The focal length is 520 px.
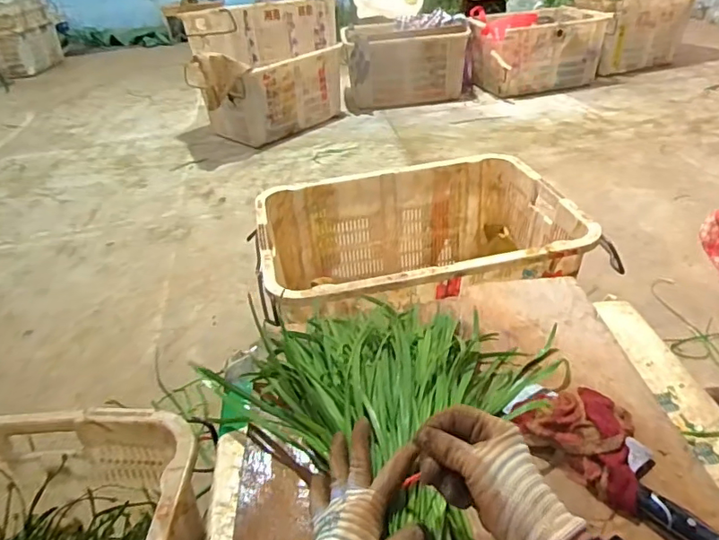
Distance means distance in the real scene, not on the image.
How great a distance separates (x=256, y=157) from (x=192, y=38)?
64.5 centimetres

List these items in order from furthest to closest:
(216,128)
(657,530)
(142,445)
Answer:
1. (216,128)
2. (142,445)
3. (657,530)

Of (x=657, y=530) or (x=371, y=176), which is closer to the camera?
(x=657, y=530)

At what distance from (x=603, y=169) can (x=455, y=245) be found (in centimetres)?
107.9

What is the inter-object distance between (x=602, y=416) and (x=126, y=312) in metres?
1.41

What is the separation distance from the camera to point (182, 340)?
1438 mm

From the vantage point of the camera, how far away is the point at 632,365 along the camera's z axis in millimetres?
741

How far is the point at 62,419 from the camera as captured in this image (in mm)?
757

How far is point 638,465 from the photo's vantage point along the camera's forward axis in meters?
0.59

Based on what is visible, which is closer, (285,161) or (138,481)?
(138,481)

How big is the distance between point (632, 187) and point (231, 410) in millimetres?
1956

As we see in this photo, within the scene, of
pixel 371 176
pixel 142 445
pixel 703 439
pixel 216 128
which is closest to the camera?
pixel 703 439

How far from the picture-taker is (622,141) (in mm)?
2490

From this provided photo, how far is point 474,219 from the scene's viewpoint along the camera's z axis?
1504 millimetres

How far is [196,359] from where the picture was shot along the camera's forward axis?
146.5 cm

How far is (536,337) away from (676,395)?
192 millimetres

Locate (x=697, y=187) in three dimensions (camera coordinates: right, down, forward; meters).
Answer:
(1.328, -0.322, 2.045)

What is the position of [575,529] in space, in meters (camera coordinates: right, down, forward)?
(0.156, 0.187, 0.376)

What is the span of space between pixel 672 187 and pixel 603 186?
0.26 metres

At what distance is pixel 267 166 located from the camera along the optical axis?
7.881 ft

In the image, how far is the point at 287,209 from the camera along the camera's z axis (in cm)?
136.3

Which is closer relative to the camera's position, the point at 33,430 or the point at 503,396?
the point at 503,396

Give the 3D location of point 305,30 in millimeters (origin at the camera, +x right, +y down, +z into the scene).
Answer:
(-267, -1179, 2563)
